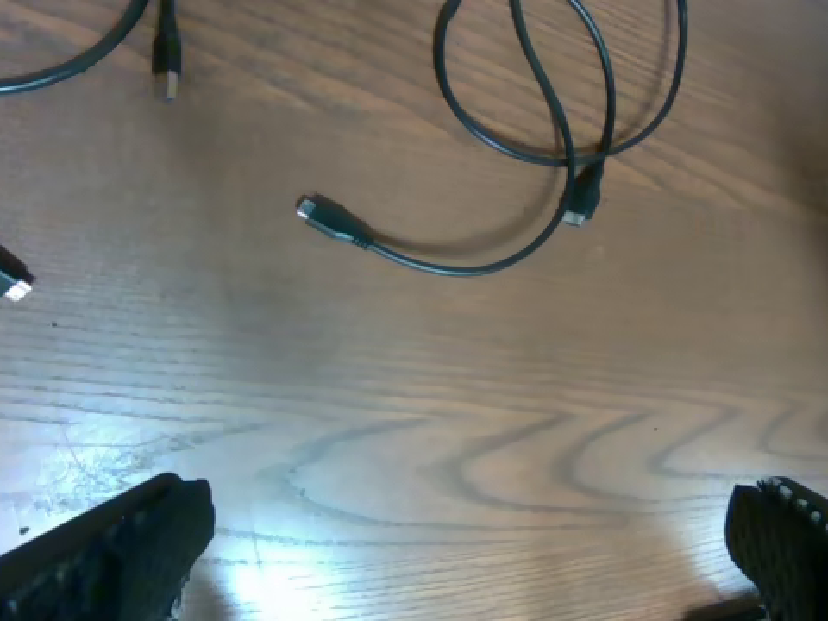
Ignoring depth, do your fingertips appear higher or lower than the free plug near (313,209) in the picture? lower
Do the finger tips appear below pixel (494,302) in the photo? yes
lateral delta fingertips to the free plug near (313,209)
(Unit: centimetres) left by 9.3 centimetres
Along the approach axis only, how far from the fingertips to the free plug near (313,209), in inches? approx. 9.6 inches
